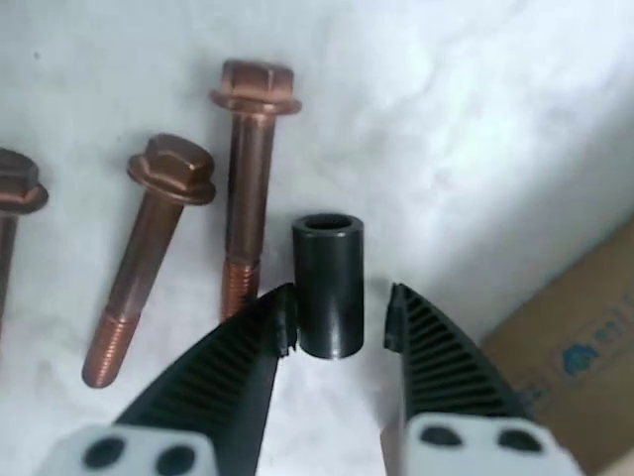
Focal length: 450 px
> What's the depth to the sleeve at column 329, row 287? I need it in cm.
Relative to the camera, the sleeve at column 329, row 287 sits at a depth of 11.4 centimeters.
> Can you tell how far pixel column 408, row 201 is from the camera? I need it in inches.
Pixel column 408, row 201 sits 4.7 inches from the camera.
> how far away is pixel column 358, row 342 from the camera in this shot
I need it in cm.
Measured from the camera, pixel column 358, row 342 is 12.4 centimeters away.
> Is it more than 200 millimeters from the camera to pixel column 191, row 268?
no
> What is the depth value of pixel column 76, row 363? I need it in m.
Measured from the camera, pixel column 76, row 363 is 0.132 meters away.
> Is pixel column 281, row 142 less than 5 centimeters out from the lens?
no
